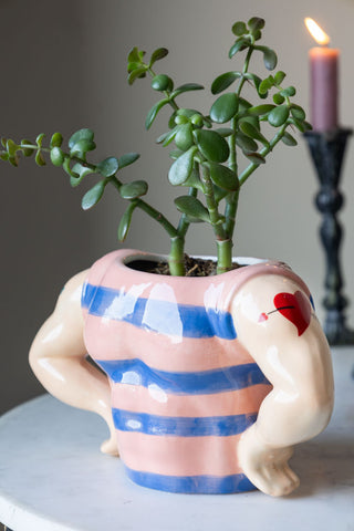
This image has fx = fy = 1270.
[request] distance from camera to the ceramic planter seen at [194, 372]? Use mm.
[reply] approximately 857 mm
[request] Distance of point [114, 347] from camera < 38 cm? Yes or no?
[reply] no
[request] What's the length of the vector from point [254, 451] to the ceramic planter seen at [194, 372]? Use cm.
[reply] approximately 7.1 cm
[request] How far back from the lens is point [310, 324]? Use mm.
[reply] approximately 837 mm
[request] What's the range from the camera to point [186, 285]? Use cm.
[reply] approximately 85.9 cm
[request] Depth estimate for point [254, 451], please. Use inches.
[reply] approximately 34.2 in
